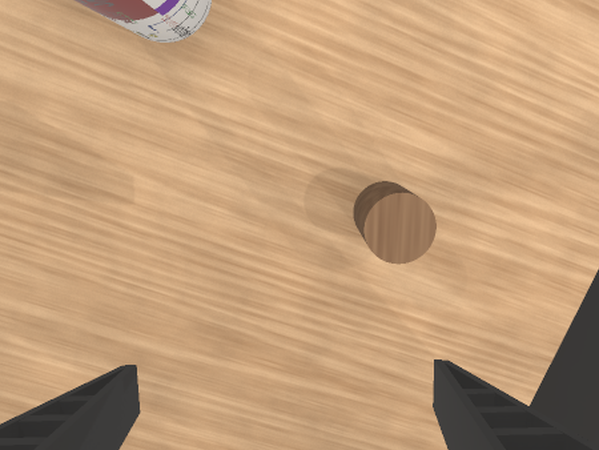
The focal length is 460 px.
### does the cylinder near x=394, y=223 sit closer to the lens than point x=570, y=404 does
yes

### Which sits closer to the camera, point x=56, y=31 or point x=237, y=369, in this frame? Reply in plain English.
It's point x=56, y=31.

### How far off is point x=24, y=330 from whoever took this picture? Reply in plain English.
Its depth is about 29.4 centimetres.

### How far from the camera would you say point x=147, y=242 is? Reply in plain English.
That's 28.2 centimetres.

